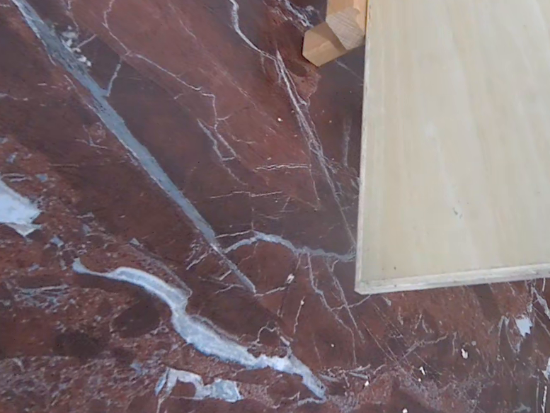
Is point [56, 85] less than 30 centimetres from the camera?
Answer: Yes.
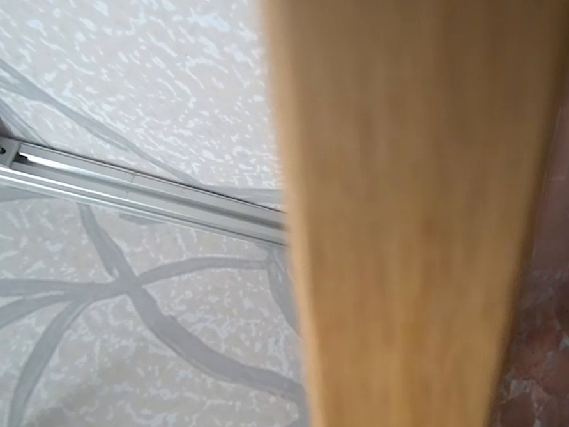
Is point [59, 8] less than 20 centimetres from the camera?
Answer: No.
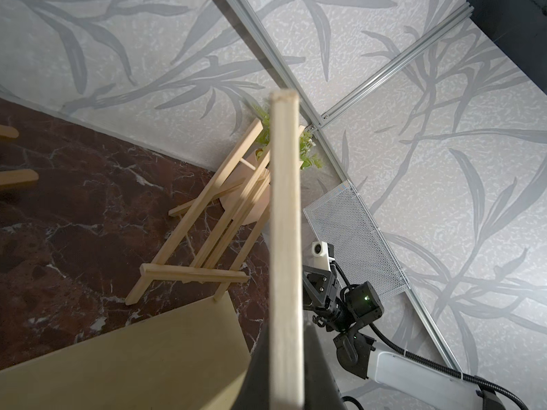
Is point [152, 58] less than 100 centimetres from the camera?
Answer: Yes.
